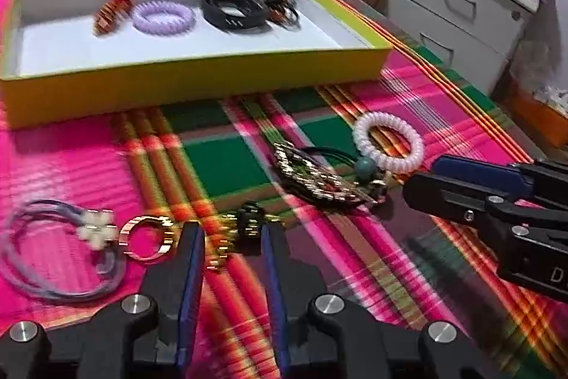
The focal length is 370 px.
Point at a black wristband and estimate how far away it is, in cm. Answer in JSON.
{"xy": [252, 17], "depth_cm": 30.4}
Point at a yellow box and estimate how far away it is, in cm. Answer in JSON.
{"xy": [94, 77], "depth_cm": 18.4}
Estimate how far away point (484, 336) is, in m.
0.135
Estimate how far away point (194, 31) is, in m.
0.295
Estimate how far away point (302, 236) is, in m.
0.170
